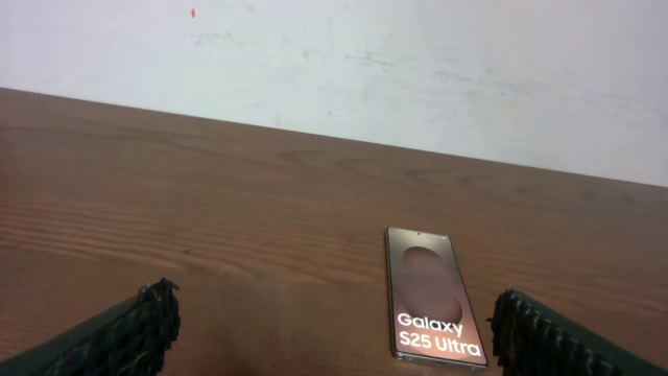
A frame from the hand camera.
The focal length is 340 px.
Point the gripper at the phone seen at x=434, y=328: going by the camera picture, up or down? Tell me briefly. Shift down.
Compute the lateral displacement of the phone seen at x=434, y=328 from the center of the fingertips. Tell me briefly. Close to 8.7 cm right.
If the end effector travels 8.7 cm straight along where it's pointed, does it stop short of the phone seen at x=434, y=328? yes
